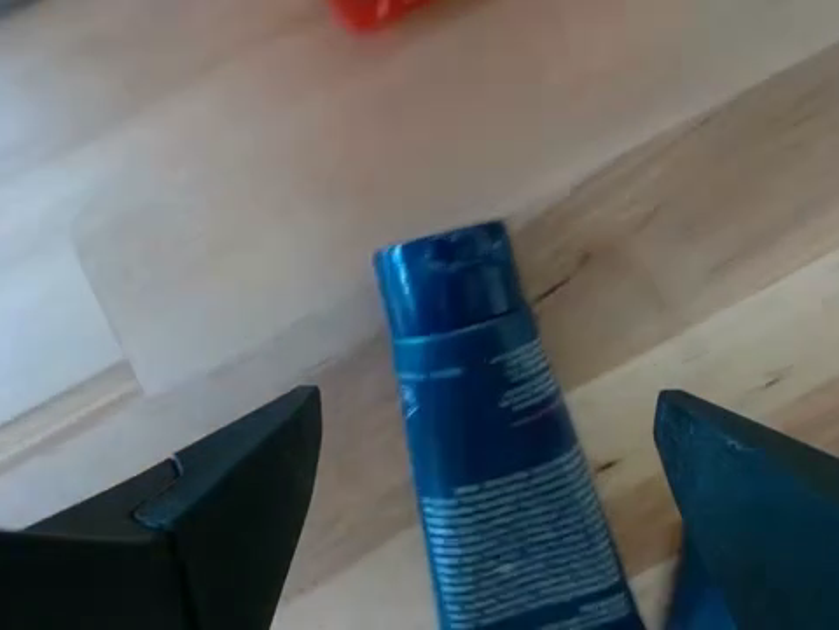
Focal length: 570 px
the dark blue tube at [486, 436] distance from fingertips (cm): 0.5
